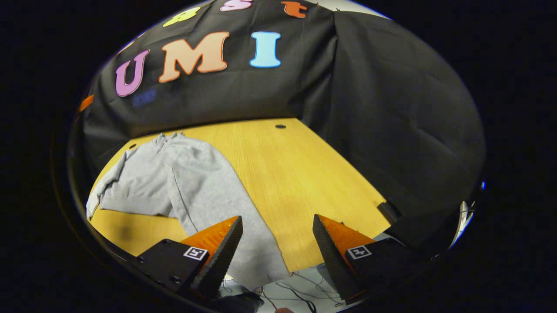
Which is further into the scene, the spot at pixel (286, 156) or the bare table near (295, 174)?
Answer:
The spot at pixel (286, 156) is further.
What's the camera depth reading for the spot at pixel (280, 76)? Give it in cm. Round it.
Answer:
The camera is 63 cm from the spot at pixel (280, 76).
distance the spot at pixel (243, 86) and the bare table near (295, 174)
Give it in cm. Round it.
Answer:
Roughly 58 cm.
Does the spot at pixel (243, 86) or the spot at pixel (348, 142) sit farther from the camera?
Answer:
The spot at pixel (348, 142) is more distant.
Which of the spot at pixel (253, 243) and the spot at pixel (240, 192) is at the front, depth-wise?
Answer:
The nearer one is the spot at pixel (253, 243).
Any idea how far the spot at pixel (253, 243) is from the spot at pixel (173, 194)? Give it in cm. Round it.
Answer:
My estimate is 21 cm.
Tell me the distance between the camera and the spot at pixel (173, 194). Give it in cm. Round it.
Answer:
Its depth is about 24 cm.
